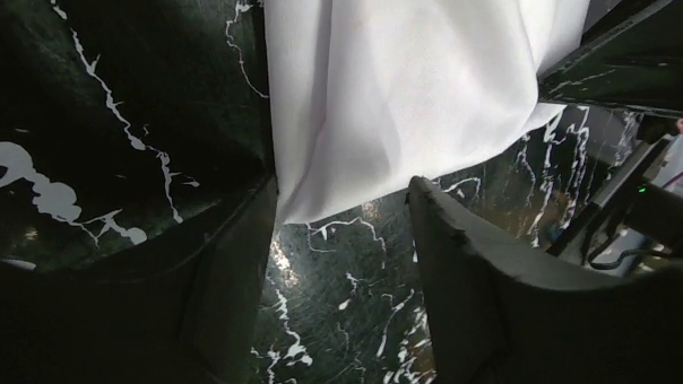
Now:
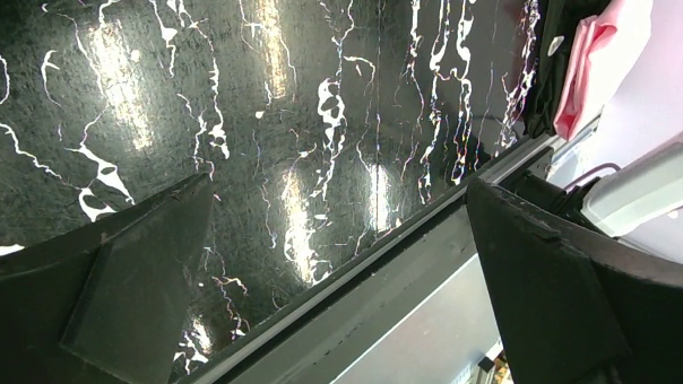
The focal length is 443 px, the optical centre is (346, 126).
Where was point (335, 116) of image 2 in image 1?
hidden
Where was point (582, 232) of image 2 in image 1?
on the gripper
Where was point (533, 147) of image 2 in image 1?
[647, 148]
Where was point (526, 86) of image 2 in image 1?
hidden
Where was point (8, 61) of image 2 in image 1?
out of view
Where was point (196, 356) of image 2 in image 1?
out of view
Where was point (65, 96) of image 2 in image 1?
out of view
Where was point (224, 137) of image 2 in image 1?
[303, 349]
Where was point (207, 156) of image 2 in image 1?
[286, 377]
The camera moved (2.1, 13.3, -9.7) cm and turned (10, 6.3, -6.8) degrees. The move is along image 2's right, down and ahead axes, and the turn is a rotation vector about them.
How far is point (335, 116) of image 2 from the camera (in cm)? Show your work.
Same point in image 1: hidden, so can't triangulate
Estimated depth ≈ 34.7 cm
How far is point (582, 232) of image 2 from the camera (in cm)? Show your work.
Same point in image 1: it moves with the camera, so can't triangulate
Estimated depth ≈ 9.6 cm
